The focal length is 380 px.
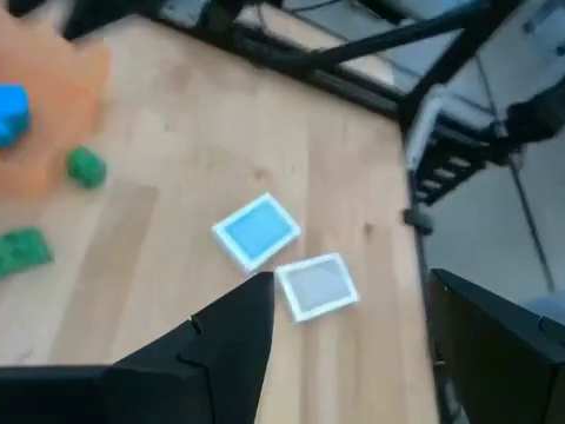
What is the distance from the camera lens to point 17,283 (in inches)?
13.81

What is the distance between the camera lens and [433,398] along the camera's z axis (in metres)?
0.447

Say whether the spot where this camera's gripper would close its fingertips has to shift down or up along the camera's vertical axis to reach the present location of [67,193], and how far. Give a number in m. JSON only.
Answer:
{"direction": "up", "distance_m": 0.039}

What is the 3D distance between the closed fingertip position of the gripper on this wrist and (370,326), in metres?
0.387

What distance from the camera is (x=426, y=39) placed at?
59.9 cm

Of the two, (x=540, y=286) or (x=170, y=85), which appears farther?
(x=540, y=286)

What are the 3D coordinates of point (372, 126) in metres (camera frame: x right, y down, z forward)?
(0.162, -0.153, 0.673)

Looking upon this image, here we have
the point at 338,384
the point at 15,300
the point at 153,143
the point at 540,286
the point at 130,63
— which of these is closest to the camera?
the point at 15,300

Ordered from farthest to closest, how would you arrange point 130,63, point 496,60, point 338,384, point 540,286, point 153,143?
point 496,60 → point 540,286 → point 130,63 → point 153,143 → point 338,384

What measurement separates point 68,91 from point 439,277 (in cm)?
50.0

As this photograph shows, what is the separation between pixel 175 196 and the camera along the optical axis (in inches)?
17.88

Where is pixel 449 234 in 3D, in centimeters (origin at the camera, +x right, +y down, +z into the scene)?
(87.2, 12.0, 192.7)

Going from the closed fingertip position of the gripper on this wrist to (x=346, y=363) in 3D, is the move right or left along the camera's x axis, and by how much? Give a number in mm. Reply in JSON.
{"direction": "right", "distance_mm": 54}

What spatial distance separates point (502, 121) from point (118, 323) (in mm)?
780

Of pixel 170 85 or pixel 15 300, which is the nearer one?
pixel 15 300

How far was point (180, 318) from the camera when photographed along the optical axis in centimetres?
38.7

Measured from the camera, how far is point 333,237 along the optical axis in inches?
20.19

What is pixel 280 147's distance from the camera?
0.557m

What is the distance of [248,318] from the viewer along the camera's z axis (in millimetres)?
80

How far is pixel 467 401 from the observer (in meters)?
0.080

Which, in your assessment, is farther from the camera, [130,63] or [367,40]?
[367,40]

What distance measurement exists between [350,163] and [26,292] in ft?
1.448

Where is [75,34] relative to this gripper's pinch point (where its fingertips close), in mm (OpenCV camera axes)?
(-136, -121, 119)

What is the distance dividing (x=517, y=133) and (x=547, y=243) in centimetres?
197.0

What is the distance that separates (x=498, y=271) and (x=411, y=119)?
1623 millimetres

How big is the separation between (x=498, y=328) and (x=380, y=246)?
481 millimetres

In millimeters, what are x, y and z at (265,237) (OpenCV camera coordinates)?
(-19, 30, 451)
